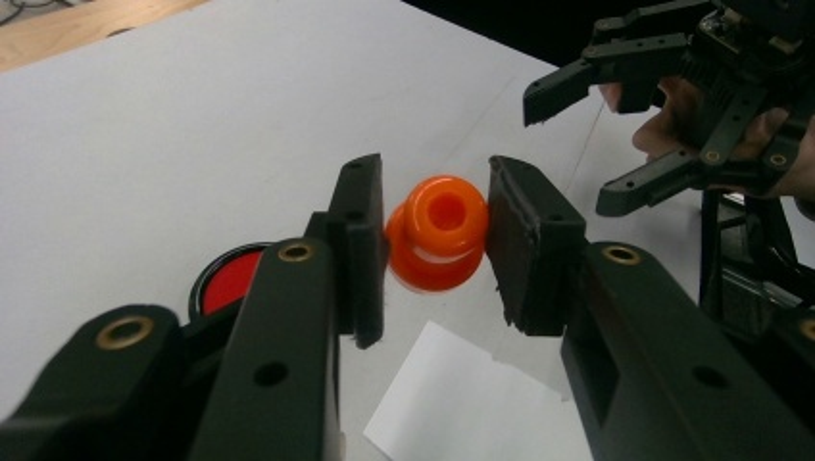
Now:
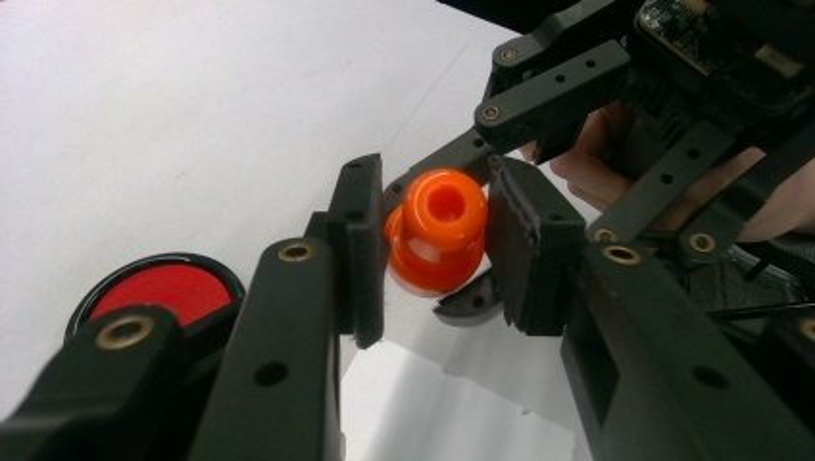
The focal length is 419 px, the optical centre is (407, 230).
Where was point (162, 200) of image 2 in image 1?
[255, 199]
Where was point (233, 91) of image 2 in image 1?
[311, 110]
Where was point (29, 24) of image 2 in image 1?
[149, 50]
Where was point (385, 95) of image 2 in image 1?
[440, 119]
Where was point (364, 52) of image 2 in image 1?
[421, 81]
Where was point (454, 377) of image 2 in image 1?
[502, 364]
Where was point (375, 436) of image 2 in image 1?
[434, 406]
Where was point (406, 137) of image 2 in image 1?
[459, 157]
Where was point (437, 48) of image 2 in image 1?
[486, 80]
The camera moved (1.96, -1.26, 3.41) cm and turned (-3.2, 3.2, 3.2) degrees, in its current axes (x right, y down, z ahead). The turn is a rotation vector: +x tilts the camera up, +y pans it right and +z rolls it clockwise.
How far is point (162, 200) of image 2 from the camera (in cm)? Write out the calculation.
Match in image 1: (255, 199)
Lens distortion: small
With the camera's turn undone = (255, 199) rotated by (3.2, -3.2, -3.2) degrees = (225, 184)
Disparity in x = 225 − 162 = 63 px
Pixels from centre = 225 − 407 = -182 px
Depth = (focal length × move right − pixels from centre × move ahead) / disparity = (419 × 1.96 − (-182) × 3.41) / 63 = (821.24 − (-620.62)) / 63 = 1441.86 / 63 = 22.9 cm
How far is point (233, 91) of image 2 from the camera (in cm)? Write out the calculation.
Match in image 1: (311, 110)
Lens distortion: small
With the camera's turn undone = (311, 110) rotated by (3.2, -3.2, -3.2) degrees = (277, 89)
Disparity in x = 277 − 233 = 44 px
Pixels from centre = 277 − 407 = -130 px
Depth = (focal length × move right − pixels from centre × move ahead) / disparity = (419 × 1.96 − (-130) × 3.41) / 44 = (821.24 − (-443.3)) / 44 = 1264.54 / 44 = 28.7 cm
